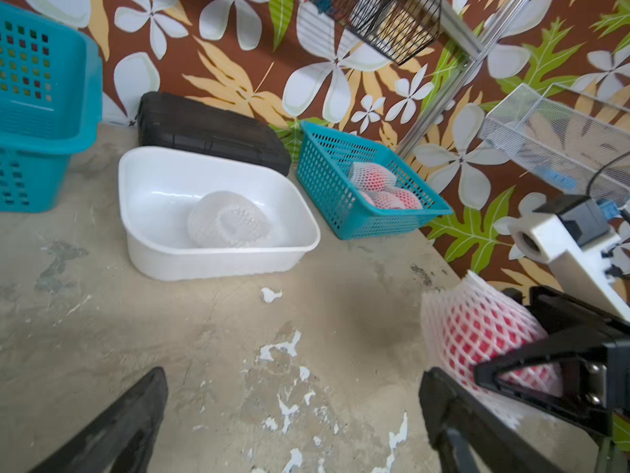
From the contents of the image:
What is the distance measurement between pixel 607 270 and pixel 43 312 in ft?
1.45

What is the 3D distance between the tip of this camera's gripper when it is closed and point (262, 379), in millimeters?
204

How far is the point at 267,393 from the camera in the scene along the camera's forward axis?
26.6 centimetres

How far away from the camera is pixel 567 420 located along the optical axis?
198 millimetres

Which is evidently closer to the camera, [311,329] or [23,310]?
[23,310]

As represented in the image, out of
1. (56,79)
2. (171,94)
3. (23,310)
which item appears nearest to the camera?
(23,310)

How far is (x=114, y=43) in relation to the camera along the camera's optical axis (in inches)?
14.43

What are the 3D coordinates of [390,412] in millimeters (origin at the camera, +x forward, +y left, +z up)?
(330, -89, -199)

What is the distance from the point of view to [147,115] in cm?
35.5

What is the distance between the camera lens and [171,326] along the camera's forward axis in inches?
10.13

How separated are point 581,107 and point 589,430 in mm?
638

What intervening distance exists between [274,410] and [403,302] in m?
0.31

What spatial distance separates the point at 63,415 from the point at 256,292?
199 mm

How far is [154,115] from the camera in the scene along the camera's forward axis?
0.36 metres

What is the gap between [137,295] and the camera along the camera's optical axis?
0.26 metres

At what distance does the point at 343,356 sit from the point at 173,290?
222mm

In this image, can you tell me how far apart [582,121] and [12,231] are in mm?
920

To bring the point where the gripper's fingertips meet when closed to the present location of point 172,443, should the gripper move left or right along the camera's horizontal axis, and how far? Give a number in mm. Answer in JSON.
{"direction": "left", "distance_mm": 106}

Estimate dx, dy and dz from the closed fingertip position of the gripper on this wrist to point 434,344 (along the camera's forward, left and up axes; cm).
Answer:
(14.5, -11.0, -3.9)

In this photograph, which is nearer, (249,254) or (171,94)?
(249,254)

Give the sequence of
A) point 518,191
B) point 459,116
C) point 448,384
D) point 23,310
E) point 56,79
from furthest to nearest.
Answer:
point 459,116, point 518,191, point 56,79, point 23,310, point 448,384

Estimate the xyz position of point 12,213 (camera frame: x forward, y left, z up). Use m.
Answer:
(0.242, 0.303, 0.021)

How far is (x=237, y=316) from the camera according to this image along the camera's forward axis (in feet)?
0.99

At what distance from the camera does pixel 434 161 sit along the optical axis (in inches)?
31.91

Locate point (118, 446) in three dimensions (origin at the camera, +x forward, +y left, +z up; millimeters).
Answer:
(66, 51, -51)

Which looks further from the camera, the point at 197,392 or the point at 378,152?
the point at 378,152

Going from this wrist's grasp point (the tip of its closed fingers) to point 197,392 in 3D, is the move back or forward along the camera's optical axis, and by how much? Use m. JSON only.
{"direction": "forward", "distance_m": 0.139}
